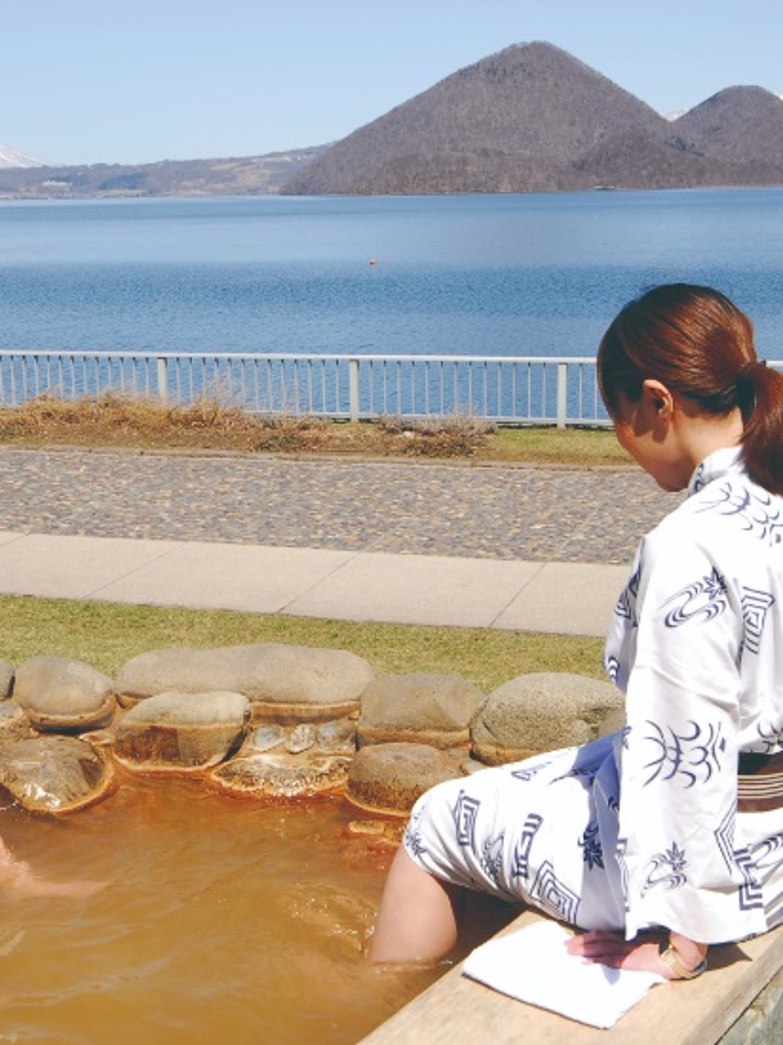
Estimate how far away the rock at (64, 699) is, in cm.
580.9
